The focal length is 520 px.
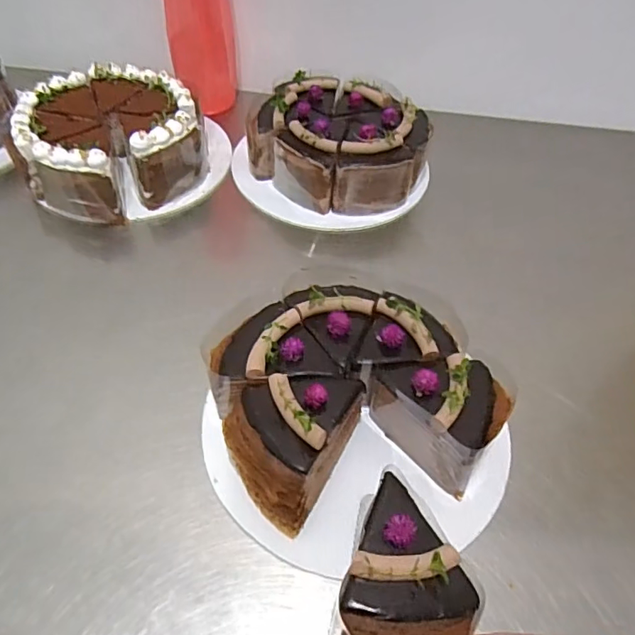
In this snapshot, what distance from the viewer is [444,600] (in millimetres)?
263

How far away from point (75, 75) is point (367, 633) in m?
0.574

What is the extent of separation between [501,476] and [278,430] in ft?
0.518

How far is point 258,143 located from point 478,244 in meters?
0.240

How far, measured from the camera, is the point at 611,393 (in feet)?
1.342

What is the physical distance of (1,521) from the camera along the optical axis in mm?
329

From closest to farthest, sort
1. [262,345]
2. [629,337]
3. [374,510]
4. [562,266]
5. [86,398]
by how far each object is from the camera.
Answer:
1. [374,510]
2. [262,345]
3. [86,398]
4. [629,337]
5. [562,266]

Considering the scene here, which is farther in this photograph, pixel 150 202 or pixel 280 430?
pixel 150 202

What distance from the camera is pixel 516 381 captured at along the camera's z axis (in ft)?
1.329

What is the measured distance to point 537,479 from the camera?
14.05 inches

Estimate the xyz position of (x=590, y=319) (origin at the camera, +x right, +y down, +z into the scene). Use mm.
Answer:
(241, 2, 464)

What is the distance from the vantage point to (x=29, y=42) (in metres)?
0.749

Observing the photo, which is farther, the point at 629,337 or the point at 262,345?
the point at 629,337

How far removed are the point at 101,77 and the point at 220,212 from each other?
200mm

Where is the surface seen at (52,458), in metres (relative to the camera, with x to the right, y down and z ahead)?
(-0.182, 0.097, 0.361)

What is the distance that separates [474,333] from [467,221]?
0.157 metres

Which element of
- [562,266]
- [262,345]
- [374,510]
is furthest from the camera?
[562,266]

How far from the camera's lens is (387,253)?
0.503m

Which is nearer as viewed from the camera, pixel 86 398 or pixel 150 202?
pixel 86 398

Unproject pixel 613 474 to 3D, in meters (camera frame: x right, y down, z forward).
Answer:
(0.207, 0.110, 0.368)

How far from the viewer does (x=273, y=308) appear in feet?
1.234

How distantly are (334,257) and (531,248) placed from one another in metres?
0.195

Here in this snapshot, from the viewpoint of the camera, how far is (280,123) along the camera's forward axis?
51.9 cm
